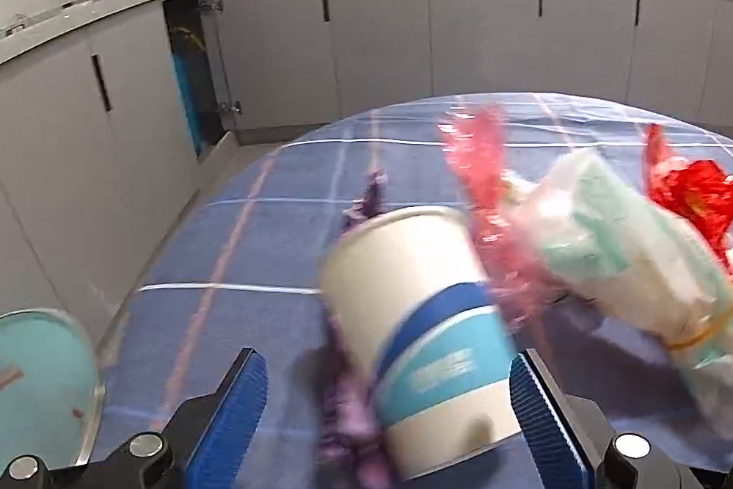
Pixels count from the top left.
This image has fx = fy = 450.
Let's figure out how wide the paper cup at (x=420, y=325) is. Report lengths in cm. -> 5.4
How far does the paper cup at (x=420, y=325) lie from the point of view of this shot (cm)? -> 14.5
